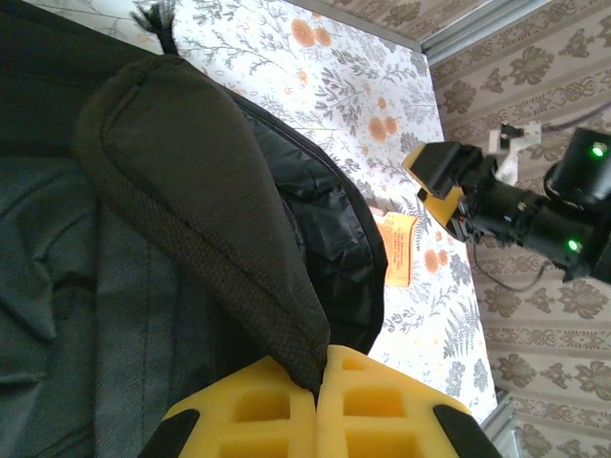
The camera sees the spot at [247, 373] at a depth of 0.076 m.
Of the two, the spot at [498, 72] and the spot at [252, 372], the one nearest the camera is the spot at [252, 372].
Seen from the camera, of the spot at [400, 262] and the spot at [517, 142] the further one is the spot at [400, 262].
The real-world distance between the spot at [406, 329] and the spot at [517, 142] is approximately 0.302 m.
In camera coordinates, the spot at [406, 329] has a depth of 0.559 m.
